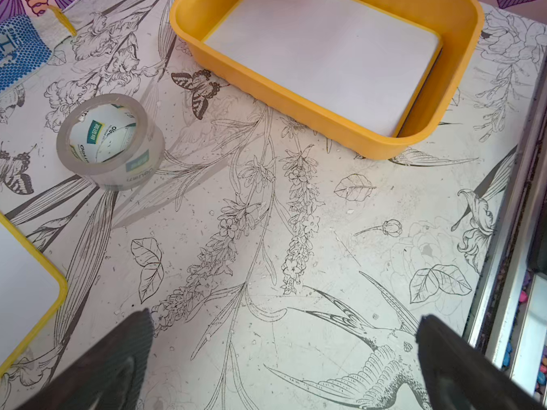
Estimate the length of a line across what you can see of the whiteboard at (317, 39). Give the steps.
Real size ≈ 29.2 cm
Opposite edges: (239, 1), (418, 89)
Size in the image = √((418 - 239)² + (89 - 1)²) = 199 px
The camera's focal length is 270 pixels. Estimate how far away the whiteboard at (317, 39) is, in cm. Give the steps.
Depth = focal length × real size / size in the image = 270 × 29.2 / 199 = 39.6 cm
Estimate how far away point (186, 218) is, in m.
0.323
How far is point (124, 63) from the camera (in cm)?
41.3
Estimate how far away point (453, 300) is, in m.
0.284
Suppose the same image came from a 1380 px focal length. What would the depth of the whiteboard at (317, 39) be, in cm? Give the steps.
Depth = focal length × real size / size in the image = 1380 × 29.2 / 199 = 202.5 cm
